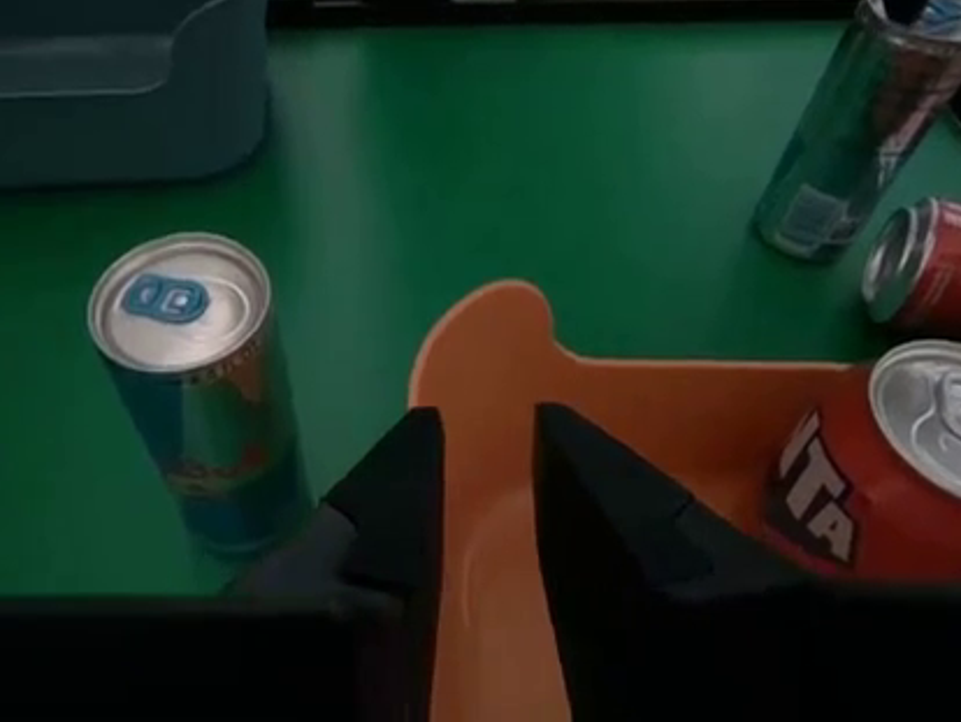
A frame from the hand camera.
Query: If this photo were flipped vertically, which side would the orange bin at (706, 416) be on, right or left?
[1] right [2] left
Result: [1]
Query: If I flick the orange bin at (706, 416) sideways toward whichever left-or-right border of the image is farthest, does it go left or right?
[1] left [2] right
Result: [1]
